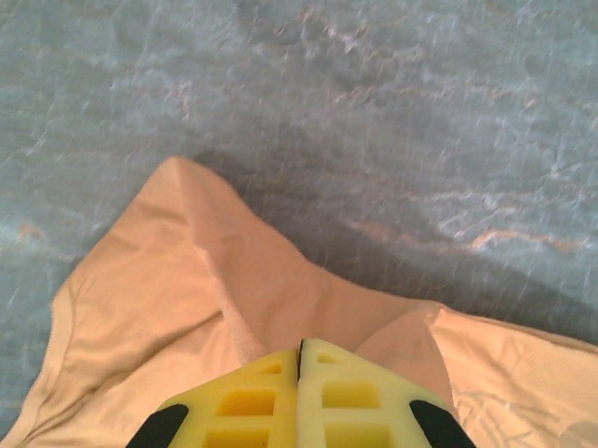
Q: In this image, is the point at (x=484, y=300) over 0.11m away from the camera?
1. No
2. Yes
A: 2. Yes
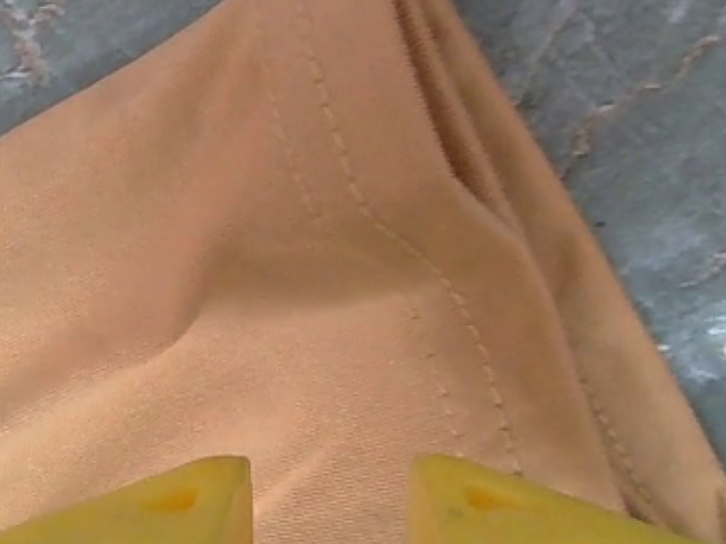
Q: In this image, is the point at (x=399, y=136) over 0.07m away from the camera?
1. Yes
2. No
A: 1. Yes
